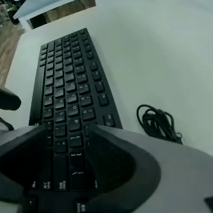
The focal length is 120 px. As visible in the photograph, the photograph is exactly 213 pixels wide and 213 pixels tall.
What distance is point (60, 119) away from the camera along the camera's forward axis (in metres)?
0.154

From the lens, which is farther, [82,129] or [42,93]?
[42,93]

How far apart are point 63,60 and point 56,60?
16 millimetres

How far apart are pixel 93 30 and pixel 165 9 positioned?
0.213 m

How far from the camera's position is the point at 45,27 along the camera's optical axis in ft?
0.980

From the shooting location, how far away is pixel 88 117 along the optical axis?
6.01 inches

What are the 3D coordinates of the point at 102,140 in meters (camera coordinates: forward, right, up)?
(0.089, -0.002, -0.024)

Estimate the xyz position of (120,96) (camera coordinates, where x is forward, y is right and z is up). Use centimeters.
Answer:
(18.3, 2.0, 1.4)

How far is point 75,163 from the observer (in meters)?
0.130

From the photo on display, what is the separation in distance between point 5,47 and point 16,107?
2.647m

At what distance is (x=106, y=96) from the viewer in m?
0.164

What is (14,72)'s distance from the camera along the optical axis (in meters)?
0.229

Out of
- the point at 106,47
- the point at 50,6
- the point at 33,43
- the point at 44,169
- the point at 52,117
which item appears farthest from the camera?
the point at 50,6

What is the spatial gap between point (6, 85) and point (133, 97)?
0.880ft

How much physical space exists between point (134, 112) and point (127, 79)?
5.3 cm

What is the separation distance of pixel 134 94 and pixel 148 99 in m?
0.021

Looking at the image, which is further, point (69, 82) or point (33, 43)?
point (33, 43)

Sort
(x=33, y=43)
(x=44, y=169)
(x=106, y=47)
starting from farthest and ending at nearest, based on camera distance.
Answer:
(x=33, y=43)
(x=106, y=47)
(x=44, y=169)

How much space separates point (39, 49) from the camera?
250 millimetres

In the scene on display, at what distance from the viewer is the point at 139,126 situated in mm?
163

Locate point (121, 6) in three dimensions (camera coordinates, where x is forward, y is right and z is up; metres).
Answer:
(0.298, 0.066, 0.293)

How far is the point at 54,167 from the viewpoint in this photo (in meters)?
0.127

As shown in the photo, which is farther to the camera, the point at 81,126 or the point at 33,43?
the point at 33,43
